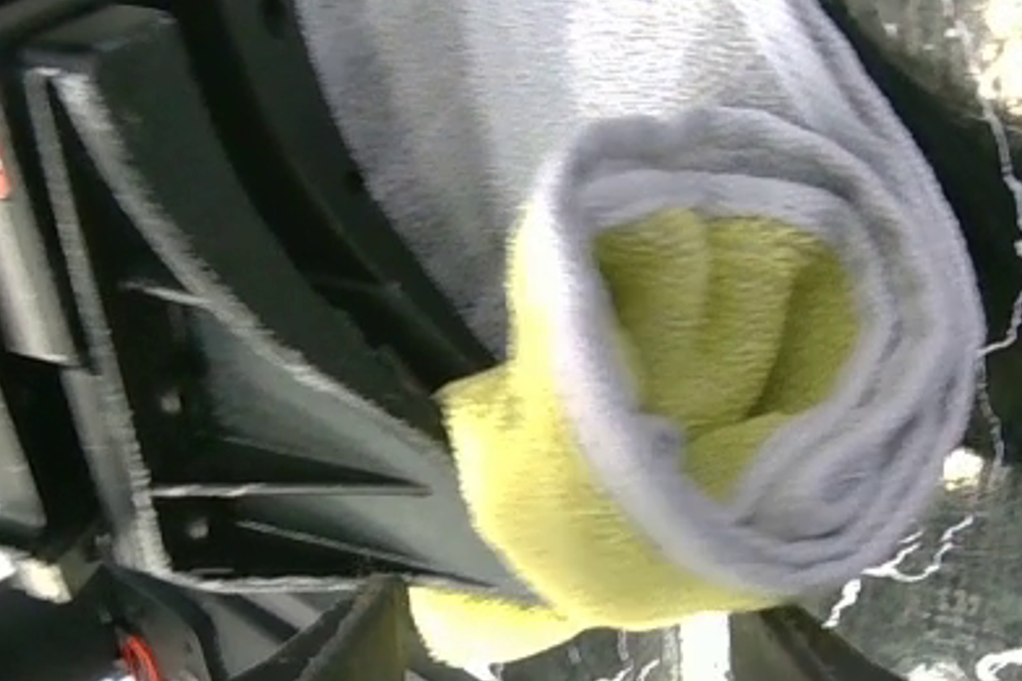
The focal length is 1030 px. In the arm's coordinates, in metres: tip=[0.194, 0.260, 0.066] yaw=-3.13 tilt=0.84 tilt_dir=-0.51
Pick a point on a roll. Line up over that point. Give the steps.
Roll: at (739, 395)
Spot straight below the gripper: (566, 603)
Error right in the image ≈ 0.015 m
Error up in the image ≈ 0.032 m
Image right, in the arm's axes = (cos(yaw), sin(yaw)) = (cos(-3.13), sin(-3.13)) = (-1.000, -0.012)
Image up, in the arm's axes = (-sin(yaw), cos(yaw)) = (0.012, -1.000)
Move = error right · image right + error up · image up = 0.015 · (-1.000, -0.012) + 0.032 · (0.012, -1.000) = (-0.015, -0.032) m
New position = tip + move = (0.194, 0.260) + (-0.015, -0.032) = (0.179, 0.228) m
Length of the move = √((-0.015)² + (-0.032)²) = 0.035 m
Lined up before the move (within 0.02 m)? 0.035 ≥ 0.02, so no
